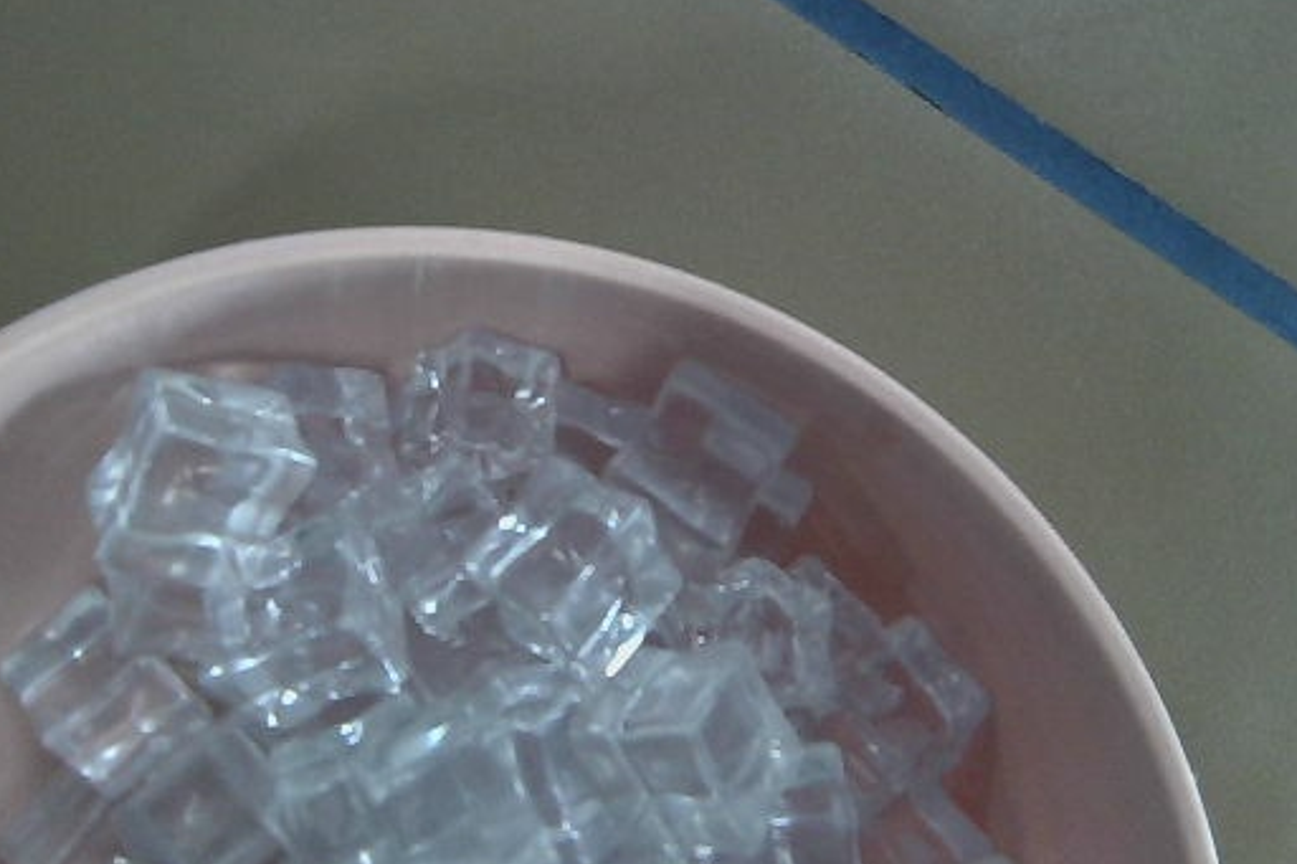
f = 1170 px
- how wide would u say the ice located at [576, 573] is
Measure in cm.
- 2.7 centimetres.
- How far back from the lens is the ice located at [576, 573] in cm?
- 17.2 centimetres.
